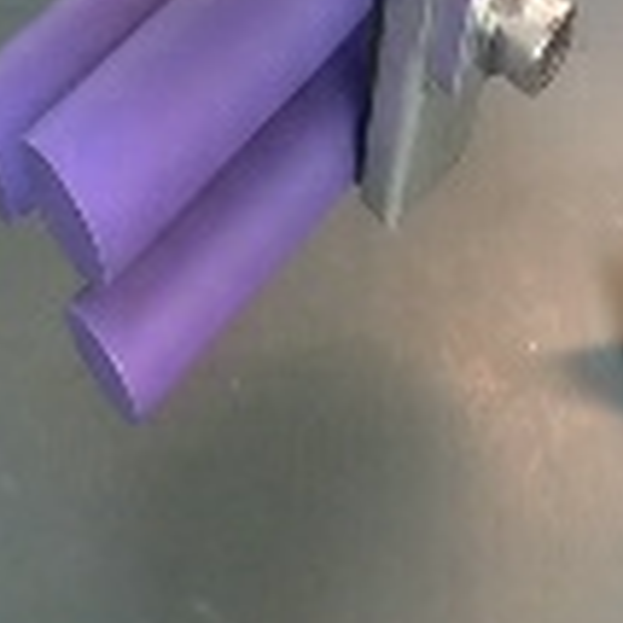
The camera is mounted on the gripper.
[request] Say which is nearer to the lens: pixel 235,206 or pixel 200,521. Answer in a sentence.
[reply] For pixel 235,206 versus pixel 200,521, closer to the camera is pixel 235,206.
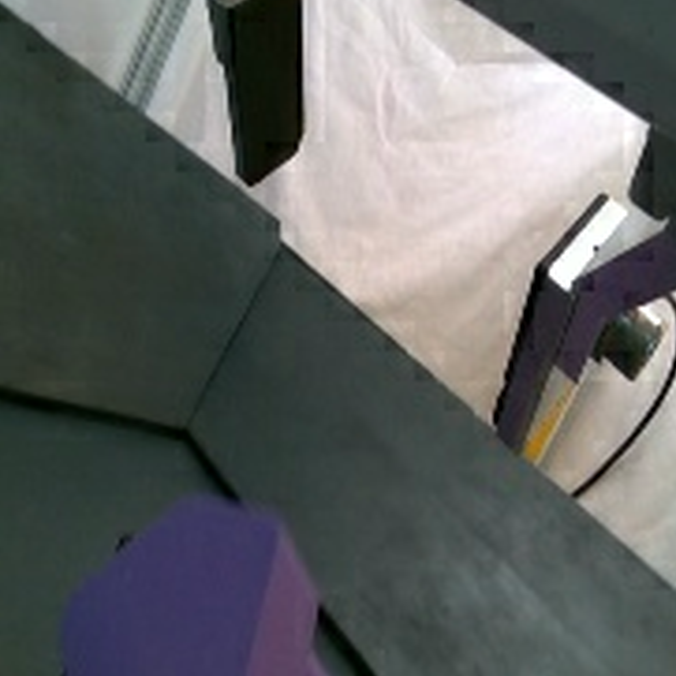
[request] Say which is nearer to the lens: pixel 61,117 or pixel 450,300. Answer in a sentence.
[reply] For pixel 61,117 versus pixel 450,300, closer to the camera is pixel 61,117.
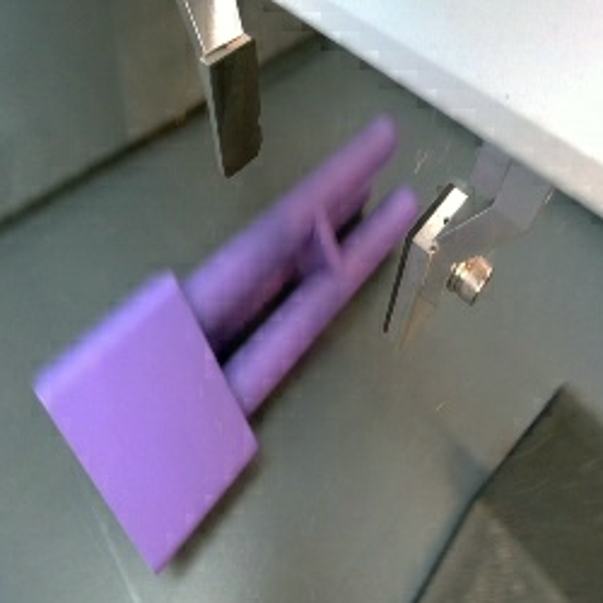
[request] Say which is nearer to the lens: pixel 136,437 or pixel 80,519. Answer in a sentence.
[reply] For pixel 136,437 versus pixel 80,519, closer to the camera is pixel 136,437.
